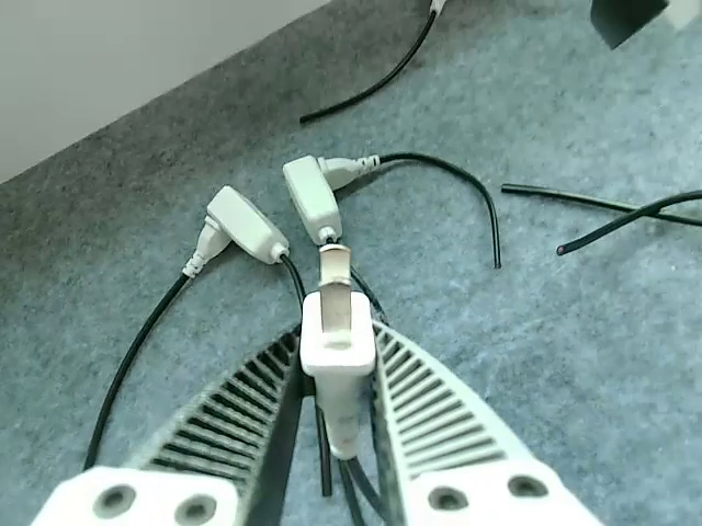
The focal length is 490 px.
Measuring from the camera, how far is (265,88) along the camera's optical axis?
14.34 inches

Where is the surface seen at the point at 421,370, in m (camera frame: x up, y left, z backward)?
(-0.023, -0.015, -0.106)

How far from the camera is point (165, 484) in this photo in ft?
0.24

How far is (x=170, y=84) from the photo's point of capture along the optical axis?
1.248ft

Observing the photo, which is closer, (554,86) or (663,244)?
(663,244)

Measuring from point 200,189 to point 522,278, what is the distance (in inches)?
8.48

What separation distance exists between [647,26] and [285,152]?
0.25 metres

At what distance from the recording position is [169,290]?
30.2cm

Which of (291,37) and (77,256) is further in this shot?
(291,37)

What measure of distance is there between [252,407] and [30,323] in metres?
0.29

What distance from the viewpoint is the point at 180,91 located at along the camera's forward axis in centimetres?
38.0

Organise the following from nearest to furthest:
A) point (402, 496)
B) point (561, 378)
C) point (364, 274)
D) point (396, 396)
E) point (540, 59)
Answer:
point (402, 496) → point (396, 396) → point (561, 378) → point (364, 274) → point (540, 59)

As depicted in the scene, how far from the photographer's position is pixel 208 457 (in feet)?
0.28

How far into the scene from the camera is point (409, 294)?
0.915 feet

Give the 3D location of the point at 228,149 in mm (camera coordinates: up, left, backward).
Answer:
(79, 86, -347)

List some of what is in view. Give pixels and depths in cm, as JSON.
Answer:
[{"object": "plug", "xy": [337, 315], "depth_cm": 11.1}, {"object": "socket", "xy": [310, 196], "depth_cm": 28.2}]

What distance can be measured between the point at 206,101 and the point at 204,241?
13.1cm

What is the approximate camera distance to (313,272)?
297 millimetres
